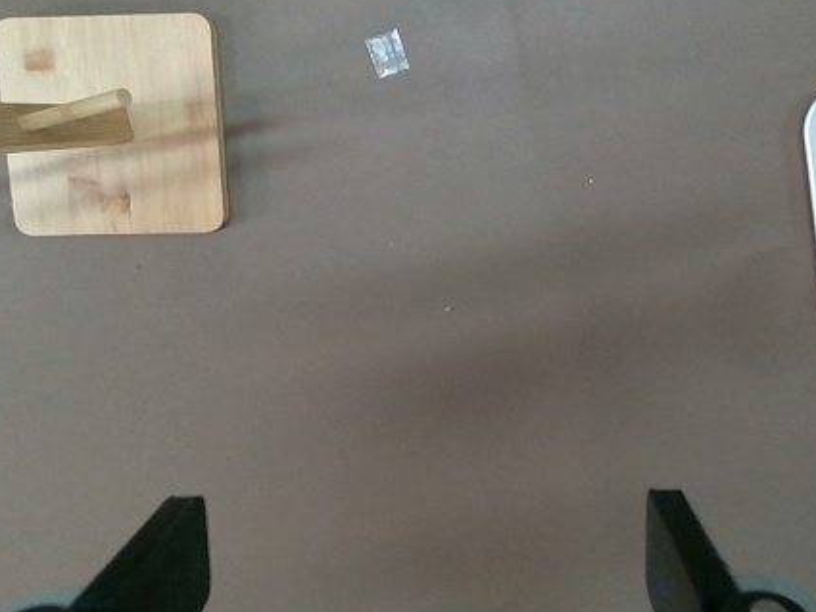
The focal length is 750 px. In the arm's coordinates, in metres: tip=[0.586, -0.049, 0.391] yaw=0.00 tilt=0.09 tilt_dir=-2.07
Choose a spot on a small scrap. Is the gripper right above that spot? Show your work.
Small scrap: at (386, 50)
Spot straight below the gripper: (486, 225)
Offset right in the image ~ -0.070 m
Offset up in the image ~ 0.129 m
Image right, in the arm's axes = (cos(yaw), sin(yaw)) = (cos(0.00), sin(0.00)) = (1.000, 0.000)
Image up, in the arm's axes = (-sin(yaw), cos(yaw)) = (0.000, 1.000)
Move = offset right * image right + offset up * image up = -0.070 * (1.000, 0.000) + 0.129 * (0.000, 1.000) = (-0.070, 0.129) m
Target = tip + move = (0.586, -0.049) + (-0.070, 0.129) = (0.516, 0.080) m
Length of the move = sqrt((-0.070)**2 + 0.129**2) = 0.147 m
Lined up (within 0.02 m)? 0.147 >= 0.02, so no
